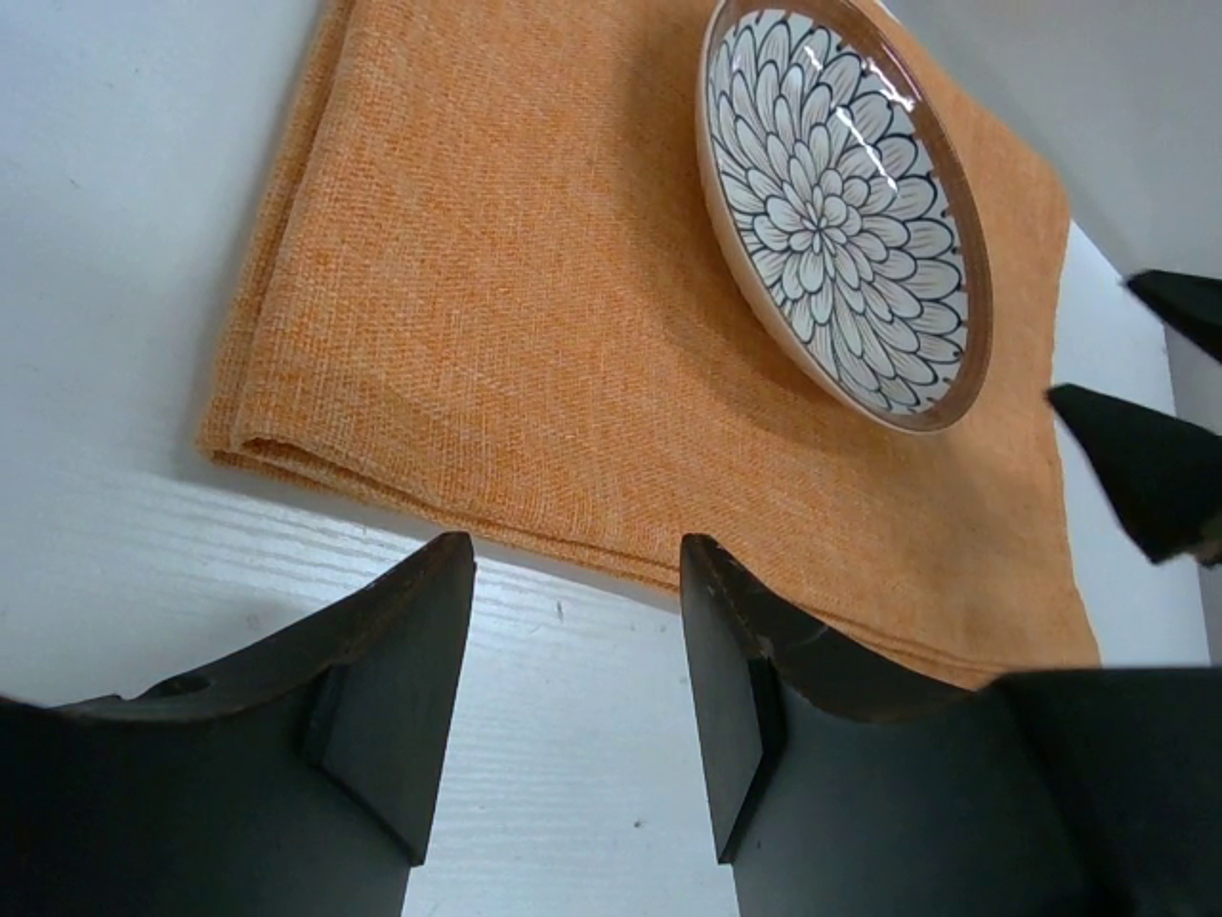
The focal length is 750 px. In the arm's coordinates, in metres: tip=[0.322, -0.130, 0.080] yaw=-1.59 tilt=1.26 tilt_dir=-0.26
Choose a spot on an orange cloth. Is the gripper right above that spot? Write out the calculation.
Orange cloth: at (493, 335)
Where the gripper would land: (429, 590)
Offset right in the image ~ 0.008 m
Offset up in the image ~ 0.074 m
Image right, in the arm's axes = (cos(yaw), sin(yaw)) = (cos(-1.59), sin(-1.59)) = (-0.019, -1.000)
Image up, in the arm's axes = (-sin(yaw), cos(yaw)) = (1.000, -0.019)
Move = offset right * image right + offset up * image up = 0.008 * (-0.019, -1.000) + 0.074 * (1.000, -0.019) = (0.074, -0.009) m
New position = tip + move = (0.322, -0.130) + (0.074, -0.009) = (0.396, -0.139) m
Length of the move = sqrt(0.074**2 + (-0.009)**2) = 0.075 m
Lined up (within 0.02 m)? 0.075 >= 0.02, so no
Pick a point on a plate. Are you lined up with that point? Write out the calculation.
Plate: at (837, 195)
Where the gripper would land: (429, 590)
Offset right in the image ~ 0.185 m
Offset up in the image ~ 0.201 m
Image right, in the arm's axes = (cos(yaw), sin(yaw)) = (cos(-1.59), sin(-1.59)) = (-0.019, -1.000)
Image up, in the arm's axes = (-sin(yaw), cos(yaw)) = (1.000, -0.019)
Move = offset right * image right + offset up * image up = 0.185 * (-0.019, -1.000) + 0.201 * (1.000, -0.019) = (0.197, -0.189) m
New position = tip + move = (0.322, -0.130) + (0.197, -0.189) = (0.519, -0.319) m
Length of the move = sqrt(0.197**2 + (-0.189)**2) = 0.273 m
Lined up (within 0.02 m)? 0.273 >= 0.02, so no
